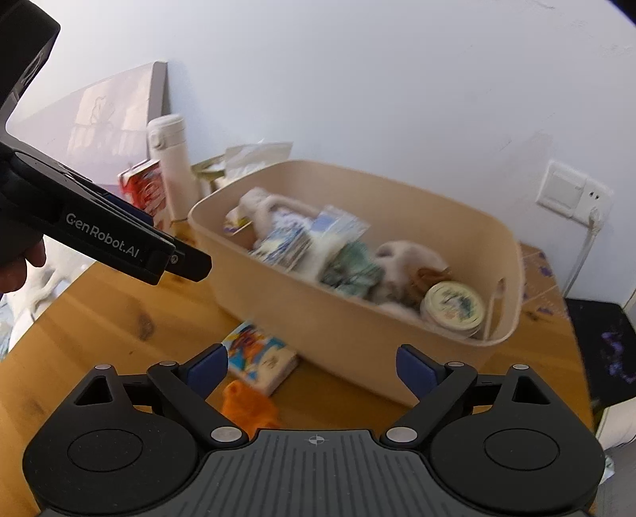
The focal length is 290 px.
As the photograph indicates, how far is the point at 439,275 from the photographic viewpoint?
0.842ft

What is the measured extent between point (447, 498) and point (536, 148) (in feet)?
1.809

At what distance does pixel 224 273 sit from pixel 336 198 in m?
0.185

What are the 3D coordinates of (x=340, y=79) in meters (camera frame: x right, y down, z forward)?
(0.046, -0.328, 0.416)

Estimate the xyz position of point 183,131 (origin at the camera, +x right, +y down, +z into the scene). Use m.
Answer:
(-0.202, -0.226, 0.393)

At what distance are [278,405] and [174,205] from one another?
364 mm

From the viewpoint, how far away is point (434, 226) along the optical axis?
0.318m

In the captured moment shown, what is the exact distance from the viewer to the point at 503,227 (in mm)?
267

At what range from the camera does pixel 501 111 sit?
1.177ft

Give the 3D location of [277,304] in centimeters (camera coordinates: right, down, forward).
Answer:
(-2.7, 2.1, 22.4)

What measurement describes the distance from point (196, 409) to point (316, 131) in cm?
51.2

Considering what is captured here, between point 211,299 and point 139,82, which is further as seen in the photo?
point 139,82

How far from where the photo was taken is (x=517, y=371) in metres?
0.075

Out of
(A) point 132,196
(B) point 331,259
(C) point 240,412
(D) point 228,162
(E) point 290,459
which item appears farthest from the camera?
(D) point 228,162

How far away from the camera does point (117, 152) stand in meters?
0.533

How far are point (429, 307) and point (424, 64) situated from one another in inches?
15.54

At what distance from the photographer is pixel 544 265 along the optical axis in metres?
0.417

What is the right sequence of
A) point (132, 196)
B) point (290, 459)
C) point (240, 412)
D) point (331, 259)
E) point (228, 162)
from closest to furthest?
1. point (290, 459)
2. point (240, 412)
3. point (331, 259)
4. point (132, 196)
5. point (228, 162)

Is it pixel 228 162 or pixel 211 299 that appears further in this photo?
pixel 228 162

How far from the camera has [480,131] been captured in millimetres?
393

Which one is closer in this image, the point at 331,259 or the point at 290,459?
the point at 290,459

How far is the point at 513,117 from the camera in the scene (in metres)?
0.356

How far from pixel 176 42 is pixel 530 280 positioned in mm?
811
